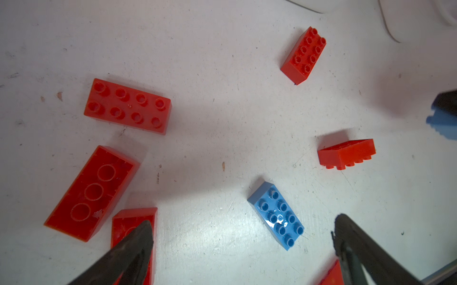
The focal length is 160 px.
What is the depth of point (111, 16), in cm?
16.1
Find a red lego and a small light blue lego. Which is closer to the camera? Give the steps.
Red lego: pixel (86, 205), depth ~ 12.7 cm
Small light blue lego: pixel (269, 203), depth ~ 17.4 cm
Compare the depths: 12.7 < 17.4
Closer: red lego
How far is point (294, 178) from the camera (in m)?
0.21
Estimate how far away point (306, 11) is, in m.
0.23
